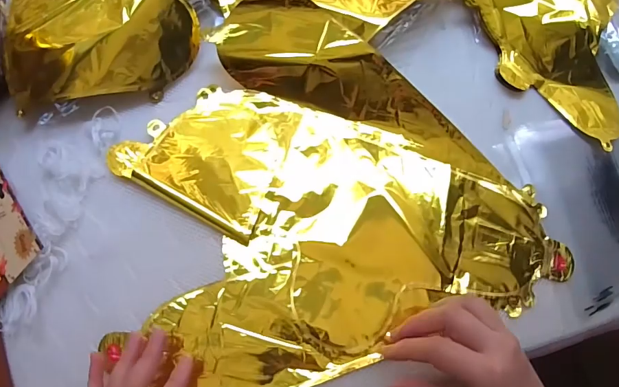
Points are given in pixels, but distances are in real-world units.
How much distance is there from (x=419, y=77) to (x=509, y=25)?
0.495 feet

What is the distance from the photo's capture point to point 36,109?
1.267ft

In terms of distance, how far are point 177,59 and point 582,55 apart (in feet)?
1.57

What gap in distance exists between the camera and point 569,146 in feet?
1.36

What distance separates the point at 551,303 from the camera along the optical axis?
353 mm

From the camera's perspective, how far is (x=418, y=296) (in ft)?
1.15

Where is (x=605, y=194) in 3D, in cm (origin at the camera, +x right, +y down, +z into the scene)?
(33.6, -1.6, 39.9)

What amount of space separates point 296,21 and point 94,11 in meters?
0.21

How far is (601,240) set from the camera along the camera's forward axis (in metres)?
0.38

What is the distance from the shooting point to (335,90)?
394mm

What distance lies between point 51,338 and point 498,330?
14.54 inches

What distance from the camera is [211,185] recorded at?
1.209ft

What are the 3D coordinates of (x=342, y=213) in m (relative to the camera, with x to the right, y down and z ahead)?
(0.029, 0.018, 0.366)

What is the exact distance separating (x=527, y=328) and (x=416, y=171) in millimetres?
181

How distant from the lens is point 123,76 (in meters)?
0.38

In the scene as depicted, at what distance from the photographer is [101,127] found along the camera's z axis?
0.38 meters

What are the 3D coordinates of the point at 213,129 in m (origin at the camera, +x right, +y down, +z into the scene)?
(-0.089, -0.061, 0.388)

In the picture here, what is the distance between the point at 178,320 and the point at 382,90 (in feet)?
0.90
